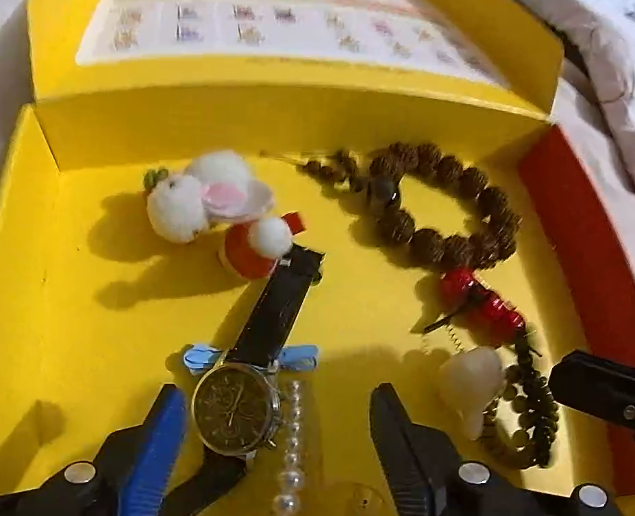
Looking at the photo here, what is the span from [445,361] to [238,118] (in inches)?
6.26

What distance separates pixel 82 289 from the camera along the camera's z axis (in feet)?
0.589

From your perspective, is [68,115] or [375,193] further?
[375,193]

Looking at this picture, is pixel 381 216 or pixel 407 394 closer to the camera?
pixel 407 394

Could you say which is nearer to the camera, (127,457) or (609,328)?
(127,457)

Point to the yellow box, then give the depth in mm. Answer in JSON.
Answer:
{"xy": [22, 265], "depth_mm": 152}

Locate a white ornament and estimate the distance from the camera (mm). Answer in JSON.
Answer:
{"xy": [471, 389], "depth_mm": 170}

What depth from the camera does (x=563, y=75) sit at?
0.387 meters

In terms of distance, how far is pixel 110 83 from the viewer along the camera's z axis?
17.6cm

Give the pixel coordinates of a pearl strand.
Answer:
(286, 498)

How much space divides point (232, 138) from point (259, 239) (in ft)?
0.347

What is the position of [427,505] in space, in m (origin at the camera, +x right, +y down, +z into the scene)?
(0.022, 0.046, 0.069)

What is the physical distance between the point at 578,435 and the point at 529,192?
17.4 centimetres

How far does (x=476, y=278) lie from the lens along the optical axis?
232 mm

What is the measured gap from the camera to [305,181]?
0.782 ft

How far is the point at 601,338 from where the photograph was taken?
8.92 inches

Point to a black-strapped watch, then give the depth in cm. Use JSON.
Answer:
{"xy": [238, 406], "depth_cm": 15.9}

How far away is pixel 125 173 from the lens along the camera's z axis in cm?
21.6

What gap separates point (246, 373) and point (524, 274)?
0.601 ft

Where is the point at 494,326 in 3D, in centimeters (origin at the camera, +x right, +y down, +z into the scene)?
(9.4, 3.4, 20.8)

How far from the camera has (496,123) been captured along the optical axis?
253mm
